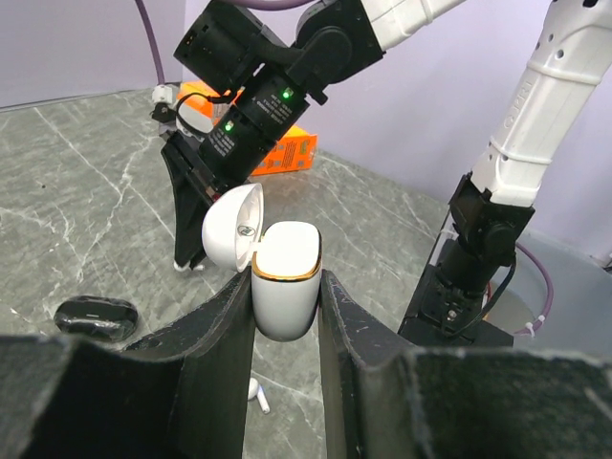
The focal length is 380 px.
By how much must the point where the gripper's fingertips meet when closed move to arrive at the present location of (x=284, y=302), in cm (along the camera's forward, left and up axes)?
(-3.4, 0.0, -0.4)

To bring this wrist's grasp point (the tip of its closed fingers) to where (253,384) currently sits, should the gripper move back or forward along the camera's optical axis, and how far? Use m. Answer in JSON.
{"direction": "forward", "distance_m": 0.170}

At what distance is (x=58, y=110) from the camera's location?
66.0 cm

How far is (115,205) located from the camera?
1.598 feet

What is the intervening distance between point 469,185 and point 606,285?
1.234 ft

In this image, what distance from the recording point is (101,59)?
754mm

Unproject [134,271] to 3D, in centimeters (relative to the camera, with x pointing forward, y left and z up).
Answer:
(40.4, 18.5, -4.2)

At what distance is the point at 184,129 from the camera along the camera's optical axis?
0.40 m

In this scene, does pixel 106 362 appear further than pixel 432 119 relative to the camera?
No

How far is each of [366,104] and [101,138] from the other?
490 mm

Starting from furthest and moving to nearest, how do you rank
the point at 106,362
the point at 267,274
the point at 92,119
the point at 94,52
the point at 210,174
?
the point at 94,52 → the point at 92,119 → the point at 210,174 → the point at 267,274 → the point at 106,362

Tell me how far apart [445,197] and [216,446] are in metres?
0.75

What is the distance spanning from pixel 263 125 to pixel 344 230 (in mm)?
262

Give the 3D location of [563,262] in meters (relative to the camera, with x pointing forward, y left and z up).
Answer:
(0.634, -0.443, -0.052)

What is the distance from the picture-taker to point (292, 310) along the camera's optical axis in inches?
4.58

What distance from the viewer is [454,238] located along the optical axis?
1.971 ft

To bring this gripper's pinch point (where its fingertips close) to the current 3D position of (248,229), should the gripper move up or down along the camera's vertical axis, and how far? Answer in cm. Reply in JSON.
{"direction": "up", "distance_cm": 1.8}

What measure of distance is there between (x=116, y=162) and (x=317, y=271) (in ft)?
1.80

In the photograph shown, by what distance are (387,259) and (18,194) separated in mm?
486

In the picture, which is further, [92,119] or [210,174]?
[92,119]

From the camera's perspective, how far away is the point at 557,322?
0.50 meters

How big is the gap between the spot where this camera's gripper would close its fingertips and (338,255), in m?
0.36

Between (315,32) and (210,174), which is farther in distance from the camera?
(210,174)

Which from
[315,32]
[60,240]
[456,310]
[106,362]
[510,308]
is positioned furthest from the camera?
[510,308]

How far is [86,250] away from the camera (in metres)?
0.41

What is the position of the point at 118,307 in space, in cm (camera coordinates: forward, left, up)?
(33.2, 16.7, -6.7)

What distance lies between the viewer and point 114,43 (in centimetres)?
75.7
